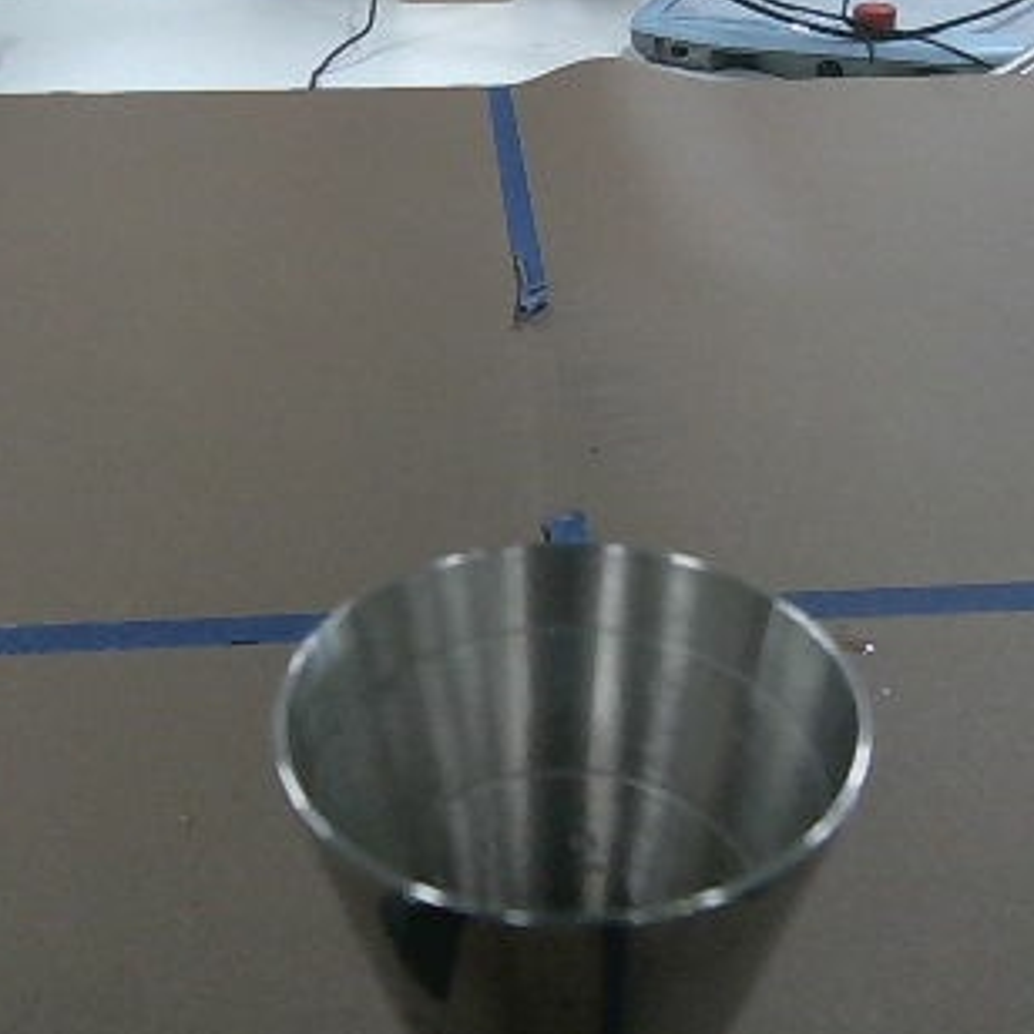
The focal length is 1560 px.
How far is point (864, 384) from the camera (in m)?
0.44
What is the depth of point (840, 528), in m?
0.37
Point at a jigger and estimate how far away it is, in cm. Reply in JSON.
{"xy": [572, 767], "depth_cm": 15.6}
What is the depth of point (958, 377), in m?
0.44
